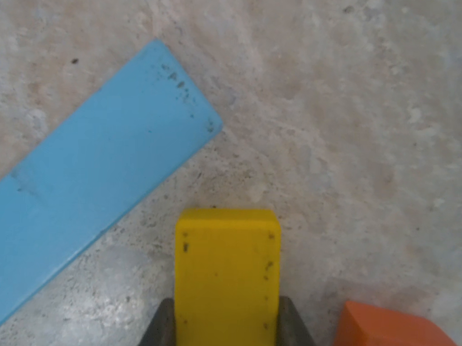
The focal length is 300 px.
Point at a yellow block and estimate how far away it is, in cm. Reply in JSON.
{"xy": [226, 282], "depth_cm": 8.1}
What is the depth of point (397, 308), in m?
0.098
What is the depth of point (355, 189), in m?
0.096
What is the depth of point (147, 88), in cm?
8.0
